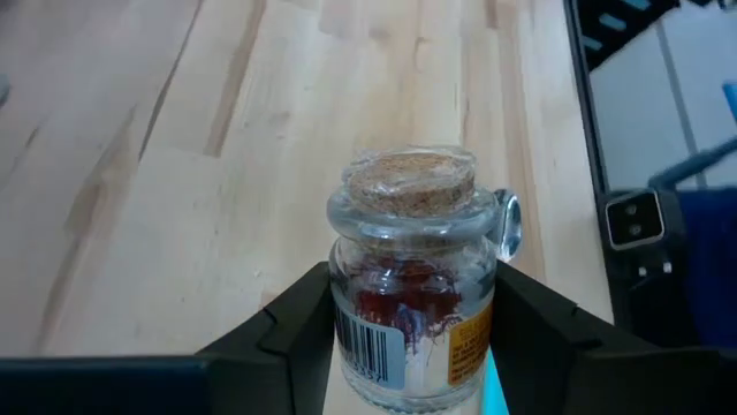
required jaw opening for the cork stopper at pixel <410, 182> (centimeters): 2.7
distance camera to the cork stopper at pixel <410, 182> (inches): 3.0
